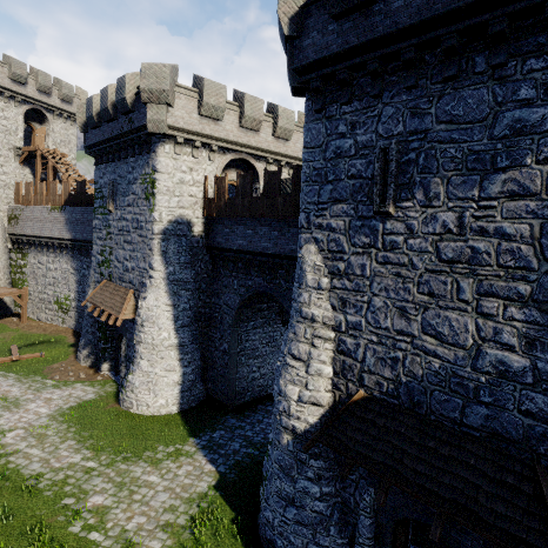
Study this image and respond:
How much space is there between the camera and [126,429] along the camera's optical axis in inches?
733

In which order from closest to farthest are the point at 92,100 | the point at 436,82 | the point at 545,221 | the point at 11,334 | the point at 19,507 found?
the point at 545,221 < the point at 436,82 < the point at 19,507 < the point at 92,100 < the point at 11,334

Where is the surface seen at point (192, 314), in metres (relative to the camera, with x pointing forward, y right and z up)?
(21.24, -4.30, -2.11)

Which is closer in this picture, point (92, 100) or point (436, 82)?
point (436, 82)

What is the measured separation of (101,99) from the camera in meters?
21.9

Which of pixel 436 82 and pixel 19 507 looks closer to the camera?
pixel 436 82

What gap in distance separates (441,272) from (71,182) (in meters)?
33.8

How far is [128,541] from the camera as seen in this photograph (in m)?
12.4

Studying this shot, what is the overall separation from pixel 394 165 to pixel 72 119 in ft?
142

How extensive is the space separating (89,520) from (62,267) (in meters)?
24.8

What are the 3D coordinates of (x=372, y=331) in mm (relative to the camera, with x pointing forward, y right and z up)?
(9869, 2641, -1481)

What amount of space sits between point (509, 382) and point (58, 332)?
33.4 metres

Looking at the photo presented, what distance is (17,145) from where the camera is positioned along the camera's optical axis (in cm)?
3693

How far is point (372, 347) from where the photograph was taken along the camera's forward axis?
990cm

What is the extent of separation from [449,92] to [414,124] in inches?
40.2

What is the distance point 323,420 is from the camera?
11082mm

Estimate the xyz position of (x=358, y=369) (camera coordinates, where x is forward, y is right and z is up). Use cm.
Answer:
(1029, 234, -258)

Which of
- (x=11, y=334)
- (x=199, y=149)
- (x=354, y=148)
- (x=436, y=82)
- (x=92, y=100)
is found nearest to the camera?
(x=436, y=82)

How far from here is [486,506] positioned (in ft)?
23.7

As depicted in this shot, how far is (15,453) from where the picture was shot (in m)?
16.9

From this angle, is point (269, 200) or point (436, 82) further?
point (269, 200)

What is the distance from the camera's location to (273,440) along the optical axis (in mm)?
12236

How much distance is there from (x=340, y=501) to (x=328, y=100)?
1151cm
